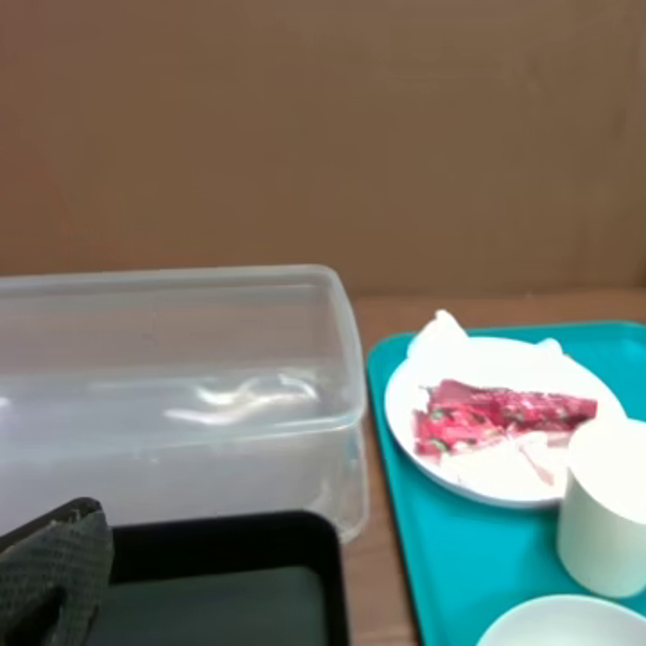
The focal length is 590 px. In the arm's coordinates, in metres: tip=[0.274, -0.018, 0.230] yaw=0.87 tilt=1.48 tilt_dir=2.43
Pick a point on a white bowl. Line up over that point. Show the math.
White bowl: pixel (566, 619)
Going straight down, the gripper lands: below the picture
Error right in the picture ≈ 0.102 m
Error up in the picture ≈ 0.109 m
Picture right, in the arm's axes = (cos(yaw), sin(yaw)) = (cos(0.87), sin(0.87)) = (0.645, 0.764)
Picture up, in the arm's axes = (-sin(yaw), cos(yaw)) = (-0.764, 0.645)
Move = error right × picture right + error up × picture up = 0.102 × (0.645, 0.764) + 0.109 × (-0.764, 0.645) = (-0.017, 0.148) m
Target = tip + move = (0.274, -0.018) + (-0.017, 0.148) = (0.257, 0.130) m
Length of the move = √((-0.017)² + 0.148²) = 0.149 m
Lined up already (within 0.02 m)? 0.149 ≥ 0.02, so no
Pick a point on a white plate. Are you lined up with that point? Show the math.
White plate: pixel (503, 365)
Going straight down, the gripper lands: below the picture
Error right in the picture ≈ 0.109 m
Error up in the picture ≈ 0.348 m
Picture right, in the arm's axes = (cos(yaw), sin(yaw)) = (cos(0.87), sin(0.87)) = (0.645, 0.764)
Picture up, in the arm's axes = (-sin(yaw), cos(yaw)) = (-0.764, 0.645)
Move = error right × picture right + error up × picture up = 0.109 × (0.645, 0.764) + 0.348 × (-0.764, 0.645) = (-0.196, 0.308) m
Target = tip + move = (0.274, -0.018) + (-0.196, 0.308) = (0.078, 0.290) m
Length of the move = √((-0.196)² + 0.308²) = 0.365 m
Lined up (within 0.02 m)? 0.365 ≥ 0.02, so no
